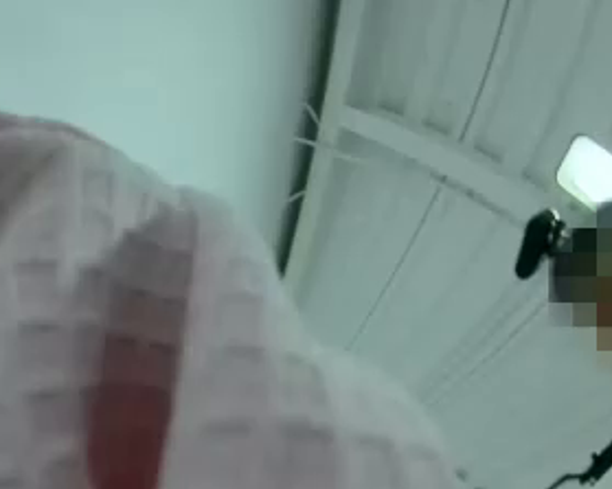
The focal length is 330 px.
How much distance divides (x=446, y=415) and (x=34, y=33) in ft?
10.870

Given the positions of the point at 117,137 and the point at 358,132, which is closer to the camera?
the point at 117,137

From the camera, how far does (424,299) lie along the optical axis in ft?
7.618

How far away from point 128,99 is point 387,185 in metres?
1.513

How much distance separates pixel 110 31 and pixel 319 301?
2430mm

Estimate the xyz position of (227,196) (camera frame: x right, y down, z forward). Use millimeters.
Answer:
(-418, -275, 1847)

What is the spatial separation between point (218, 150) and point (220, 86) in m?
0.307

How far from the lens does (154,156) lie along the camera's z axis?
128.3cm

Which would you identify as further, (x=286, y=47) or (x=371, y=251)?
(x=371, y=251)

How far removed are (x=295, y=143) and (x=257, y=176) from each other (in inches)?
13.73

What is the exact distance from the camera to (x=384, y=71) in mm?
1815

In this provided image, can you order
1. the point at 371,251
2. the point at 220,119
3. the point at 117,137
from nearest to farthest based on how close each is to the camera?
the point at 117,137
the point at 220,119
the point at 371,251

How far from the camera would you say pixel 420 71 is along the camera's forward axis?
5.664 feet

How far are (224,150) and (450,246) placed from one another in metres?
1.363

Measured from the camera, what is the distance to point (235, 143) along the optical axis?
1682 millimetres

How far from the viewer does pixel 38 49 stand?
0.712 metres

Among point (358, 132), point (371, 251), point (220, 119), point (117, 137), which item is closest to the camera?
point (117, 137)

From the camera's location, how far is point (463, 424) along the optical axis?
251.5 cm

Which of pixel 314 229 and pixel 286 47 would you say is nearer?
pixel 286 47

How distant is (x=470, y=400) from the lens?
2391mm

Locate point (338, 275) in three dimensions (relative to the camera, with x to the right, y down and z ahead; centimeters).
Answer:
(25.1, 22.8, 265.5)

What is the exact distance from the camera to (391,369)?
2.754m

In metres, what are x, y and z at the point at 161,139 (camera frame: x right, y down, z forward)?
(-0.545, -0.450, 1.271)
